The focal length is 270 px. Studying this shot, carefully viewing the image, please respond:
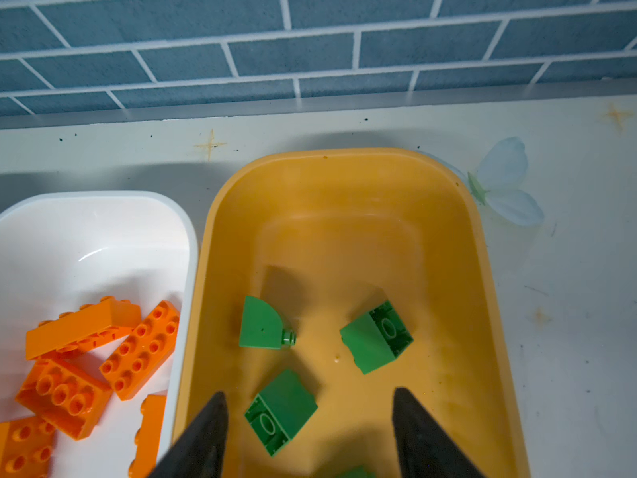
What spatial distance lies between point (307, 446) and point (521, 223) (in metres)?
0.23

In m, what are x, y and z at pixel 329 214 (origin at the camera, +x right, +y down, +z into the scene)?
(0.009, -0.018, 0.228)

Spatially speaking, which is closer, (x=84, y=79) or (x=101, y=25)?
(x=101, y=25)

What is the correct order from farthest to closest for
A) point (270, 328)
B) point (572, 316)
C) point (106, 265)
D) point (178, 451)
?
point (106, 265) > point (572, 316) > point (270, 328) > point (178, 451)

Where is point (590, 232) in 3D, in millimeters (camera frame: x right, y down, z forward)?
(216, -5, 224)

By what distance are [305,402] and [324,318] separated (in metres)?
0.06

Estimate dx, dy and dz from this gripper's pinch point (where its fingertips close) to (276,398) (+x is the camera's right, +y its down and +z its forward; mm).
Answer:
(-21, 40, 71)

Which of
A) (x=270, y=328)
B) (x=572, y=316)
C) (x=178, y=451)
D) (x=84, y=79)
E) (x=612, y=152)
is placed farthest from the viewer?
(x=84, y=79)

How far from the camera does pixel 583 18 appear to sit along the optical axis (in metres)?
0.24

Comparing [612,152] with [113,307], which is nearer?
[113,307]

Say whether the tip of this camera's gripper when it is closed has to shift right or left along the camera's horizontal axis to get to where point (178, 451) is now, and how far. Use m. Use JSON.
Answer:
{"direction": "left", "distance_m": 0.030}

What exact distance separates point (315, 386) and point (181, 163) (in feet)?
0.75

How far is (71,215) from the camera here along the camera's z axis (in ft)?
0.62

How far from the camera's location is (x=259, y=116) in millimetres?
278

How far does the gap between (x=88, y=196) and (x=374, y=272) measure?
0.21m

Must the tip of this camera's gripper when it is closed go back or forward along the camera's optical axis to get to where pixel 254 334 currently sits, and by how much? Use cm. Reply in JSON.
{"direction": "forward", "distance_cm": 8.1}

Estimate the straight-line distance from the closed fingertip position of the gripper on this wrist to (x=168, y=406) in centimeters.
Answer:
8.6

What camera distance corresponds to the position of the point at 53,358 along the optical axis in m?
0.19

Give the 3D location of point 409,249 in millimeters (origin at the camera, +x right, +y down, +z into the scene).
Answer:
(72, 8, 218)

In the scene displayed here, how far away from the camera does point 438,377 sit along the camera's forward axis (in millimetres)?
185

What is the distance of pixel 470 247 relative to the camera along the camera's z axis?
0.519 feet

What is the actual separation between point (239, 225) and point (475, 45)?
264mm

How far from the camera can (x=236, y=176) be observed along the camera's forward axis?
0.579ft

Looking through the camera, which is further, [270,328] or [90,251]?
[90,251]

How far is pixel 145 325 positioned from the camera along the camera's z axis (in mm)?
194

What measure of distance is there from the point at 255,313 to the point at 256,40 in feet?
0.76

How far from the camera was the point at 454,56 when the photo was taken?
0.889 feet
